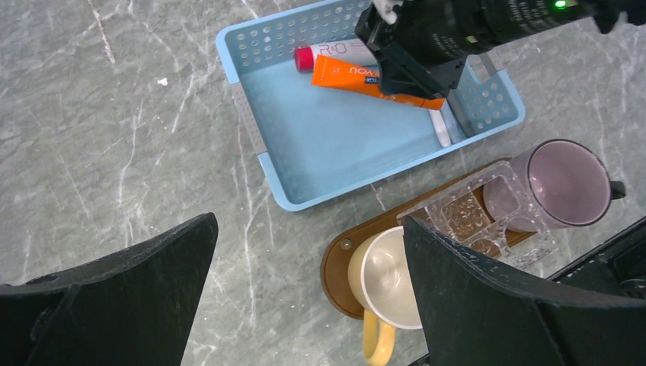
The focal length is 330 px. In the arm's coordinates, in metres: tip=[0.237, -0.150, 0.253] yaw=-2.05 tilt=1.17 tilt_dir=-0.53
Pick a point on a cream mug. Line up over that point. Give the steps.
Cream mug: pixel (378, 268)
Going straight down, the gripper lands at: (288, 258)
Gap right in the image ~ 0.096 m
Gap up in the image ~ -0.012 m
Image right, in the arm's axes = (cos(yaw), sin(yaw)) = (cos(-2.05), sin(-2.05)) = (-0.461, -0.887)
Image up, in the arm's axes = (-sin(yaw), cos(yaw)) = (0.887, -0.461)
Move = gap right * image right + gap up * image up = 0.096 * (-0.461, -0.887) + (-0.012) * (0.887, -0.461) = (-0.055, -0.080) m
Target = tip + move = (0.237, -0.150) + (-0.055, -0.080) = (0.182, -0.230) m
Length of the move = sqrt((-0.055)**2 + (-0.080)**2) = 0.097 m
Already lined up (within 0.02 m)? 0.097 >= 0.02, so no
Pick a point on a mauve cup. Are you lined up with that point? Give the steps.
Mauve cup: pixel (561, 173)
Going straight down, the gripper lands at: (288, 258)
Gap right in the image ~ 0.296 m
Gap up in the image ~ 0.093 m
Image right, in the arm's axes = (cos(yaw), sin(yaw)) = (cos(-2.05), sin(-2.05)) = (-0.461, -0.887)
Image up, in the arm's axes = (-sin(yaw), cos(yaw)) = (0.887, -0.461)
Move = gap right * image right + gap up * image up = 0.296 * (-0.461, -0.887) + 0.093 * (0.887, -0.461) = (-0.054, -0.305) m
Target = tip + move = (0.237, -0.150) + (-0.054, -0.305) = (0.183, -0.455) m
Length of the move = sqrt((-0.054)**2 + (-0.305)**2) = 0.310 m
Lined up (within 0.02 m)? 0.310 >= 0.02, so no
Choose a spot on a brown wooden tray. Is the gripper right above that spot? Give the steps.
Brown wooden tray: pixel (337, 255)
Going straight down, the gripper lands at: (288, 258)
Gap right in the image ~ 0.052 m
Gap up in the image ~ 0.001 m
Image right, in the arm's axes = (cos(yaw), sin(yaw)) = (cos(-2.05), sin(-2.05)) = (-0.461, -0.887)
Image up, in the arm's axes = (-sin(yaw), cos(yaw)) = (0.887, -0.461)
Move = gap right * image right + gap up * image up = 0.052 * (-0.461, -0.887) + 0.001 * (0.887, -0.461) = (-0.023, -0.047) m
Target = tip + move = (0.237, -0.150) + (-0.023, -0.047) = (0.214, -0.197) m
Length of the move = sqrt((-0.023)**2 + (-0.047)**2) = 0.052 m
Lined up (within 0.02 m)? 0.052 >= 0.02, so no
